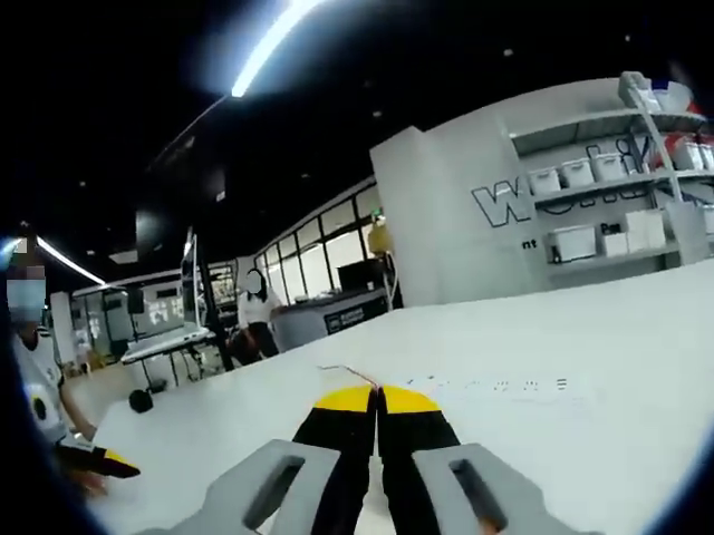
### Looking at this photo, what's the depth of the point at <346, 231>?
~4.4 metres.

### what is distance of the point at <263, 246> to the camera
~5.2 metres.

### How far away does the point at <470, 140> sit from the point where this was shot?
~2.3 metres.

### Straight-line distance, the point at <346, 231> to the point at <263, 246>?
~2.3 metres.

### How far does the point at <495, 200> lie from the point of view of this shot?
~2.2 metres.

### the camera and the point at <376, 297> more than 4 metres apart? (yes/no)
No.

### How far away from the viewer does the point at <358, 204> sit?
~4.1 metres.

### Could you tell me how far apart the point at <495, 200> and the point at <470, 140> really are?
~0.8 metres.

